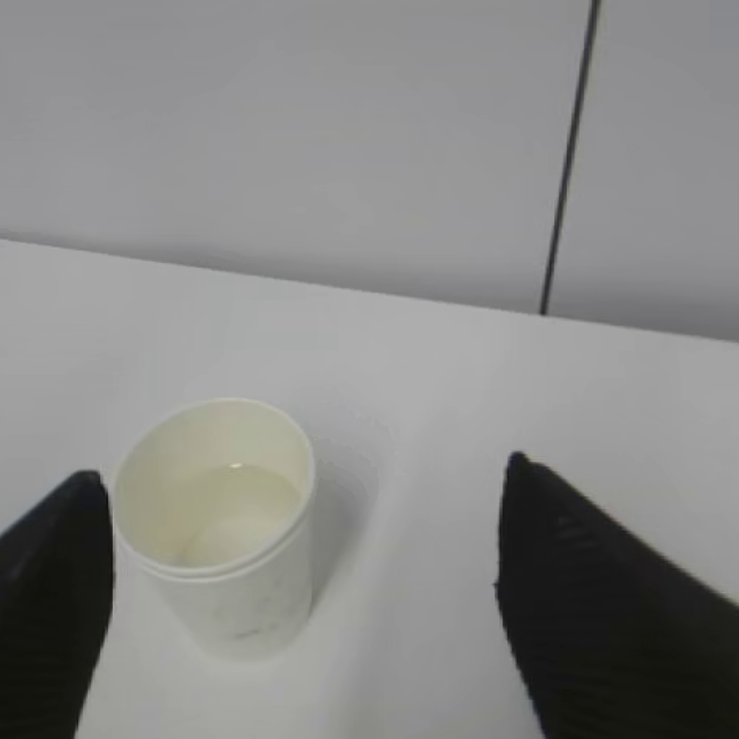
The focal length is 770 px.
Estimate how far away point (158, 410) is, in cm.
41.8
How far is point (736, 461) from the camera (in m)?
0.356
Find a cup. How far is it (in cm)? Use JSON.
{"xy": [216, 486], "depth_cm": 34.1}
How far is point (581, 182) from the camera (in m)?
0.402
